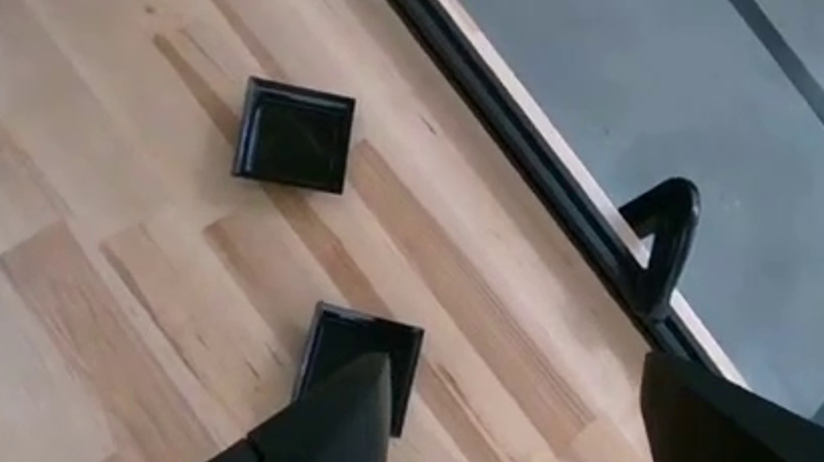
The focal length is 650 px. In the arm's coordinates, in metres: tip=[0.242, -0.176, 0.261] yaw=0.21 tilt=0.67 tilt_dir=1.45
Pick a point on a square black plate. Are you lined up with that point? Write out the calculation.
Square black plate: at (298, 121)
Where the gripper would land if lowered straight down: (363, 424)
Error right in the picture ≈ -0.047 m
Error up in the picture ≈ 0.173 m
Picture right, in the arm's axes = (cos(yaw), sin(yaw)) = (cos(0.21), sin(0.21)) = (0.978, 0.208)
Picture up, in the arm's axes = (-sin(yaw), cos(yaw)) = (-0.208, 0.978)
Move = error right × picture right + error up × picture up = -0.047 × (0.978, 0.208) + 0.173 × (-0.208, 0.978) = (-0.082, 0.159) m
New position = tip + move = (0.242, -0.176) + (-0.082, 0.159) = (0.160, -0.017) m
Length of the move = √((-0.082)² + 0.159²) = 0.179 m
Lined up (within 0.02 m)? 0.179 ≥ 0.02, so no
